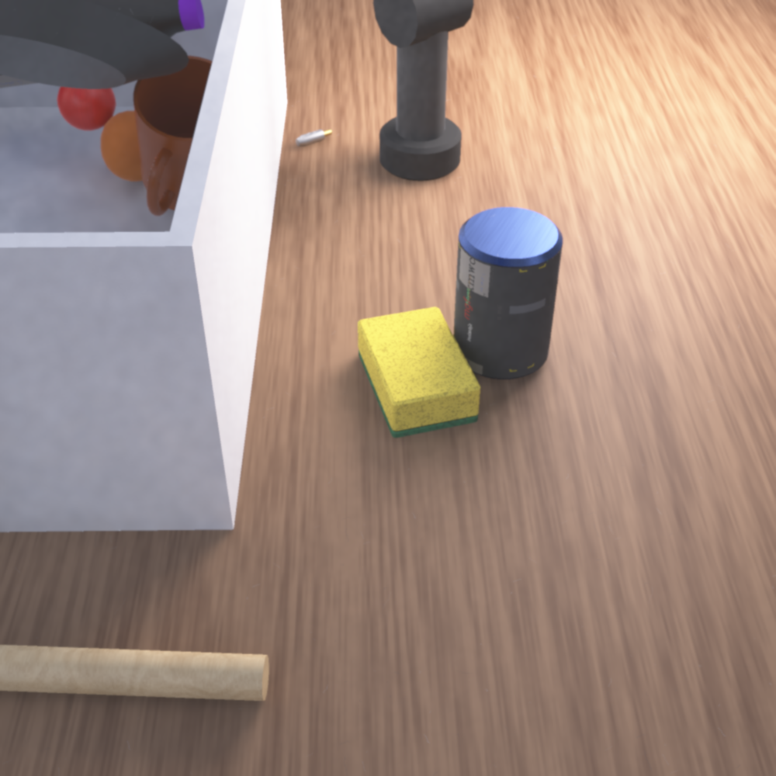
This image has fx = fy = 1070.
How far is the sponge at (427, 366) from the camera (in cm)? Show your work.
Actual span: about 7.0 cm
Edge pixels: (372, 389), (461, 353)
Span in the image = sqrt((461 - 372)^2 + (389 - 353)^2) = 96 px
Distance from the camera = focal length * actual span / span in the image = 1070 * 7.0 / 96 = 78.0 cm
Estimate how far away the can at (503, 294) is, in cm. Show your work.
Actual span: about 12.6 cm
Edge pixels: (493, 378), (514, 207)
Span in the image = sqrt((514 - 493)^2 + (378 - 207)^2) = 172 px
Distance from the camera = focal length * actual span / span in the image = 1070 * 12.6 / 172 = 78.4 cm
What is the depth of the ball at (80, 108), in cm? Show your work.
Actual span: about 4.9 cm
Edge pixels: (58, 108), (114, 110)
Span in the image = sqrt((114 - 58)^2 + (110 - 108)^2) = 56 px
Distance from the camera = focal length * actual span / span in the image = 1070 * 4.9 / 56 = 93.6 cm
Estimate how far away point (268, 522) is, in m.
0.699
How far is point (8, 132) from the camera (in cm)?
108.8
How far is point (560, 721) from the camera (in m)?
0.590
